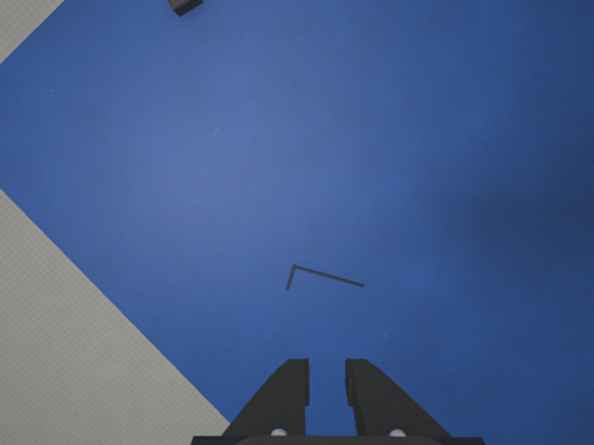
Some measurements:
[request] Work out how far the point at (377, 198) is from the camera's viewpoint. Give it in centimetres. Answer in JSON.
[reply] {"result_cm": 39.3}
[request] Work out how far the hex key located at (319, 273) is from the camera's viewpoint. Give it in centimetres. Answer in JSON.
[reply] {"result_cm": 40.7}
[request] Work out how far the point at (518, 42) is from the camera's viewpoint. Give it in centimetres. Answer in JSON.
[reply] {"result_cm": 36.3}
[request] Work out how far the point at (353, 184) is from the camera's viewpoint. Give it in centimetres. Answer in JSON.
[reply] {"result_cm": 39.0}
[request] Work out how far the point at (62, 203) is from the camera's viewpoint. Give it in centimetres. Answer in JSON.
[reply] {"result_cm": 39.5}
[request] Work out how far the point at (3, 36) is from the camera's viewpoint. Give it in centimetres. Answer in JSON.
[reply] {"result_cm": 93.8}
